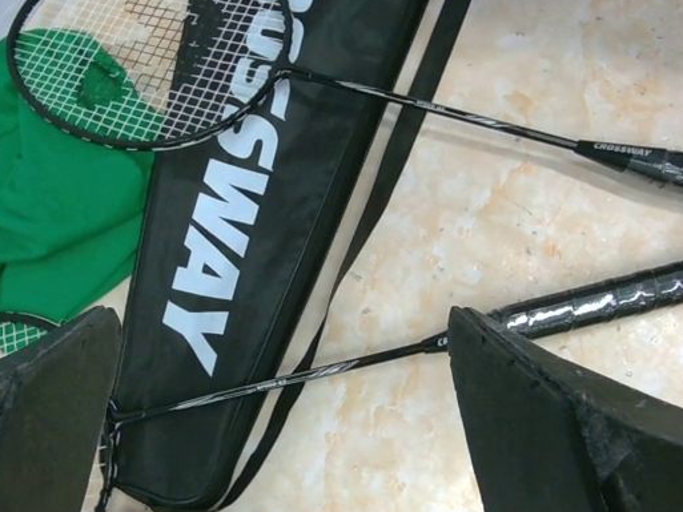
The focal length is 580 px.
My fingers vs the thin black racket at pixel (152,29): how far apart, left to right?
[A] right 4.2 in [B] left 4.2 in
B
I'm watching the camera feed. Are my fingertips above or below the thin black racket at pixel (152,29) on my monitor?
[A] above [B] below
B
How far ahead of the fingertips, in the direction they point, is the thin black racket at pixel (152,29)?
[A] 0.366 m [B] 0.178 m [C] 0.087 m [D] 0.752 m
A
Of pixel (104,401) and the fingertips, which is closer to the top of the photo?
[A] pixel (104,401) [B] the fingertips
B
